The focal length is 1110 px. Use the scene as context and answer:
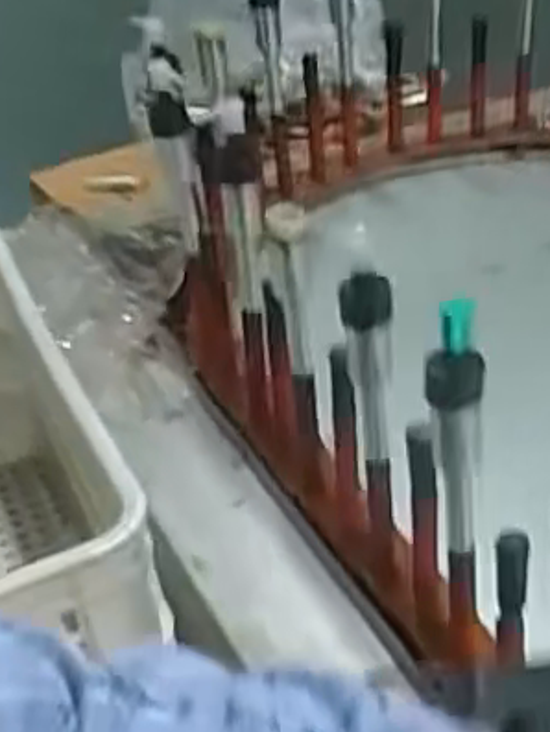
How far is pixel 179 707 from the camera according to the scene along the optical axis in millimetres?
331

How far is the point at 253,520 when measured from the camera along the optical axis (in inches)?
33.17

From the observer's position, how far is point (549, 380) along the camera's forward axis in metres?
1.14

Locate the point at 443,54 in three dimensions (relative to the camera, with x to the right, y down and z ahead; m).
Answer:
(0.207, -0.375, 1.401)

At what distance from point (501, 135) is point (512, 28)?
0.388 feet

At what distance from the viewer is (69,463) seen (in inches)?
46.39

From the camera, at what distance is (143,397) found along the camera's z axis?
1.01 meters

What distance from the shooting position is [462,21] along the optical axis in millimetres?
1319

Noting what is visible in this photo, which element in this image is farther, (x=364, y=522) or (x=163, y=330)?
(x=163, y=330)

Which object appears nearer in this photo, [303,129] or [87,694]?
[87,694]

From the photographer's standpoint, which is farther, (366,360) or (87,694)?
(366,360)

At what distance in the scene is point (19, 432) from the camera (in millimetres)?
1209

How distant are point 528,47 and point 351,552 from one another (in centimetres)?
76.0

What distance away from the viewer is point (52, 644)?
33.5cm

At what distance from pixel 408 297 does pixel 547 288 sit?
0.14 m

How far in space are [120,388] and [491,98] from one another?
669 mm

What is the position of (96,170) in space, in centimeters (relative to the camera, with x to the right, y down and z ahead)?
(-23.9, -26.0, 155.8)

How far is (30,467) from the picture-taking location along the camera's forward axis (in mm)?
1195

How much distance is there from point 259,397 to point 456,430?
0.43 meters

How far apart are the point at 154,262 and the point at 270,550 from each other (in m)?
0.49

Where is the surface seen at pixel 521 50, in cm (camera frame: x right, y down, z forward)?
(28.3, -35.7, 131.4)

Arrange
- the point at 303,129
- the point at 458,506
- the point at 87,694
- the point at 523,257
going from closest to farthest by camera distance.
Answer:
the point at 87,694, the point at 458,506, the point at 523,257, the point at 303,129

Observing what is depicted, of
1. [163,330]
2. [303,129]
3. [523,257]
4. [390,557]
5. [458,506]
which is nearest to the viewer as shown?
[458,506]
